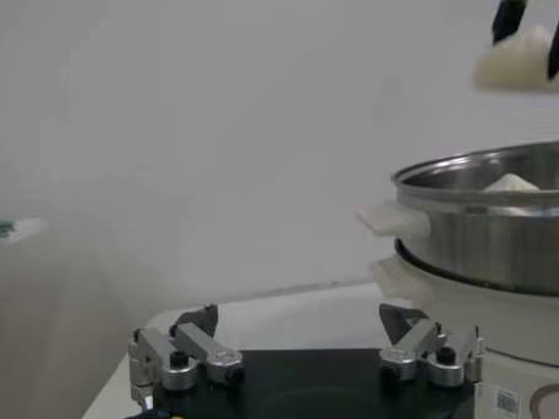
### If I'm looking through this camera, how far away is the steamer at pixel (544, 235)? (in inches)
10.1 inches.

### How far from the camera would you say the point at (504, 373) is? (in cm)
29.5 centimeters.

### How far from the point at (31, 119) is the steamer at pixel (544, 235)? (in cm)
73.2 centimeters.

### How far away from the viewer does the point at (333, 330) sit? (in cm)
55.7 centimeters.

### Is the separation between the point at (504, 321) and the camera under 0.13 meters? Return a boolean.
False

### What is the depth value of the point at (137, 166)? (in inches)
26.7 inches.

